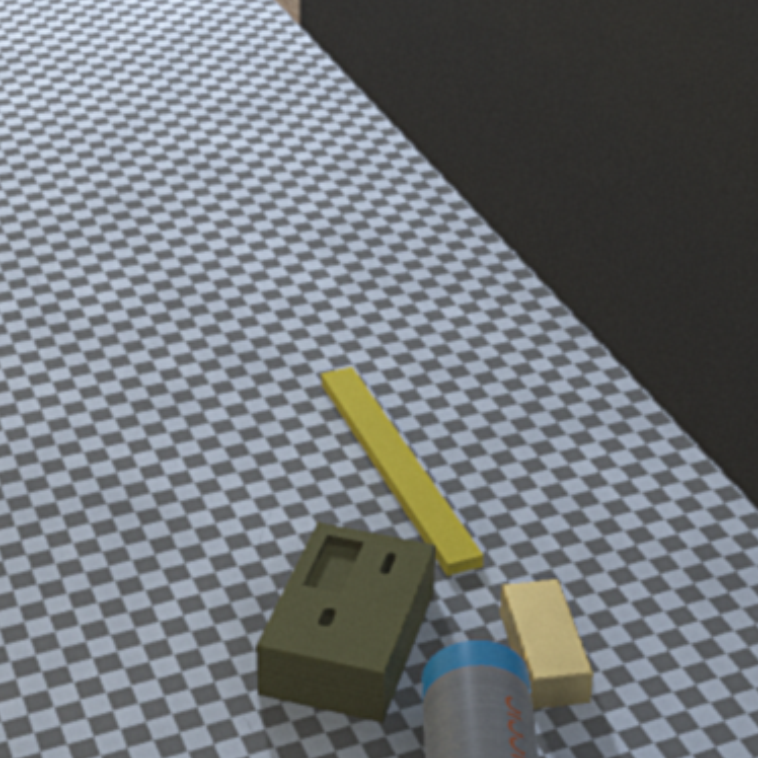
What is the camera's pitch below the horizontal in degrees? 35 deg
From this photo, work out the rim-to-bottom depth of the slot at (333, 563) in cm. 0.6 cm
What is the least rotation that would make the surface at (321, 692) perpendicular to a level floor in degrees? 0 deg
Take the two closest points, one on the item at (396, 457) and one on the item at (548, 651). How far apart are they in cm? 3.3 cm
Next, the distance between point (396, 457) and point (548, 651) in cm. 16.8 cm
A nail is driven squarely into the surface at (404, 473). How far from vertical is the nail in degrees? 1 deg
